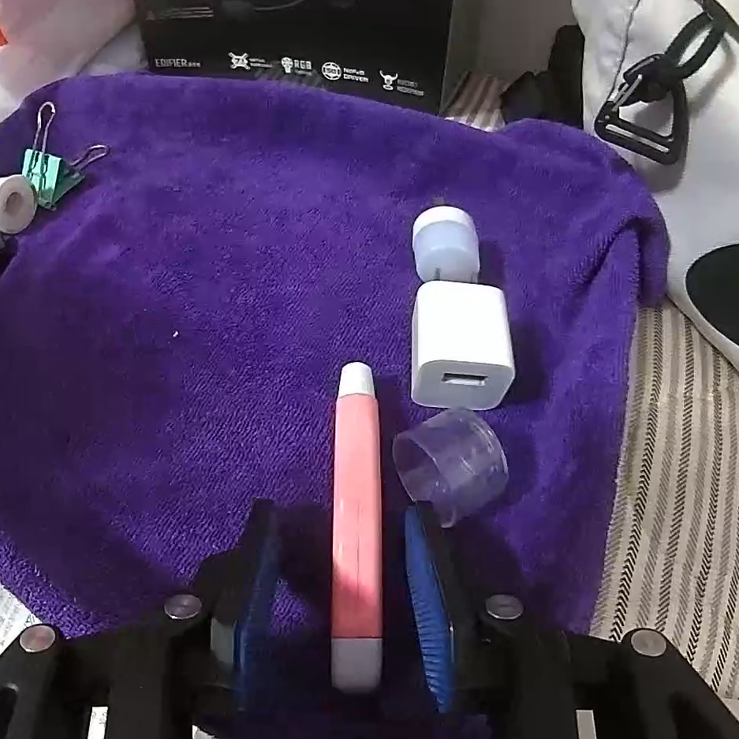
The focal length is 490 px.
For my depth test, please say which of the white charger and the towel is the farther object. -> the towel
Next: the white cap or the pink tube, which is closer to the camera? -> the pink tube
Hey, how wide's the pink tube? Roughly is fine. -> 12 mm
